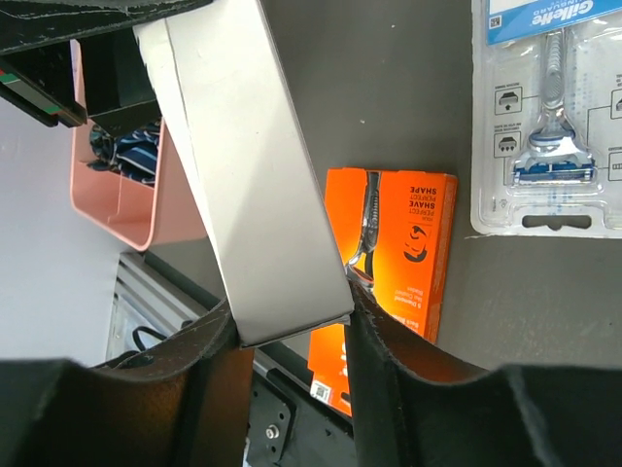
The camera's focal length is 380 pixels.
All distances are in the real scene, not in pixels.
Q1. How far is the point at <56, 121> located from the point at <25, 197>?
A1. About 42.4 centimeters

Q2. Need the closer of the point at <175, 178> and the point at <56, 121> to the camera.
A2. The point at <56, 121>

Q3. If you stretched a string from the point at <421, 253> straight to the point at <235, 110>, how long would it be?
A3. About 18.8 centimeters

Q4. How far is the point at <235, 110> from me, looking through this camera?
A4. About 11.4 centimeters

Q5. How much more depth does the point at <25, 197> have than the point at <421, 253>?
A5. About 23.6 centimeters

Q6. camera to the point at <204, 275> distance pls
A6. About 47.2 centimeters

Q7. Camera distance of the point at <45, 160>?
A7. About 50.3 centimeters

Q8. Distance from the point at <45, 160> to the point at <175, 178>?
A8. About 24.9 centimeters

